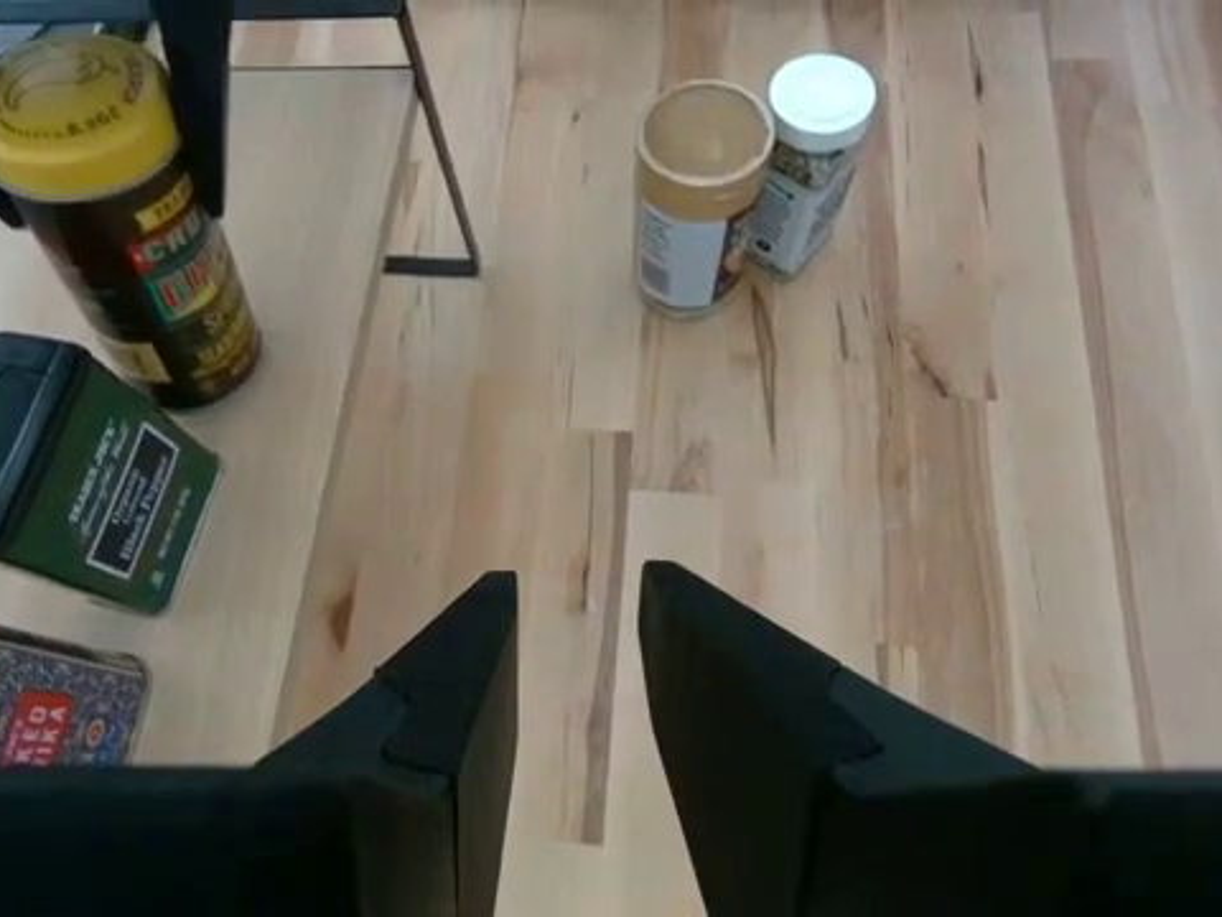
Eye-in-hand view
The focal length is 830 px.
Suppose the lid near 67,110 and the white-lidded jar near 823,90 were aligned directly in front of the lens, one behind the other. Which would hide the other, the lid or the white-lidded jar near 823,90? Answer: the lid
Always grabbing the leftmost remaining item in view, which of the lid or the white-lidded jar near 823,90 gets picked second? Answer: the white-lidded jar
If the gripper always grabs whichever remaining object is closest to the camera, would it grab the tan-lidded jar near 706,141 later than the lid? Answer: yes
Which way would a fan aimed from the white-lidded jar near 823,90 at the lid push the air, right or left as seen by the camera? Answer: left
